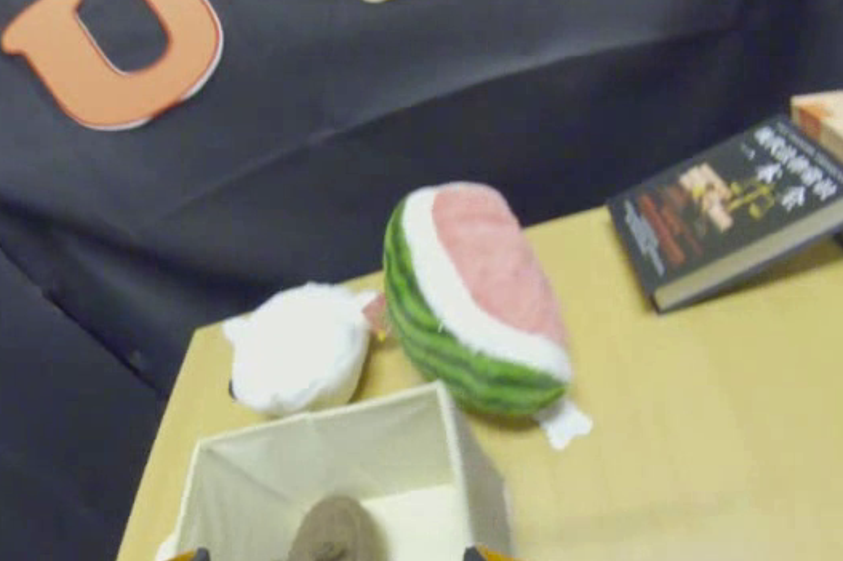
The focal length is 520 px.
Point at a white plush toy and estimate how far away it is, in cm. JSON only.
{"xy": [303, 338], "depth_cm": 50.6}
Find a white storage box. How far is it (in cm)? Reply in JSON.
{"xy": [387, 449], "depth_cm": 36.4}
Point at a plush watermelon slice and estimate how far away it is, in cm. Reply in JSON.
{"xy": [472, 306], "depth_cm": 40.2}
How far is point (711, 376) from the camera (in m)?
0.37
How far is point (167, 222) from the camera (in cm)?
77.1
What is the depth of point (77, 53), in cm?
56.3
